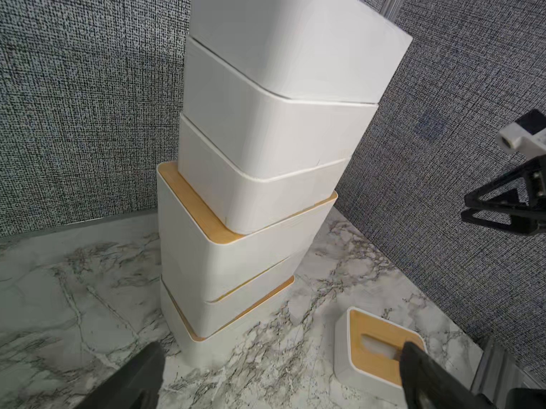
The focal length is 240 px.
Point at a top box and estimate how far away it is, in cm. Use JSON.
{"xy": [315, 49], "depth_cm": 15.4}
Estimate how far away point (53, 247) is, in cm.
44.2
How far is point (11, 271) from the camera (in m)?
0.392
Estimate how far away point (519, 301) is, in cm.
60.0
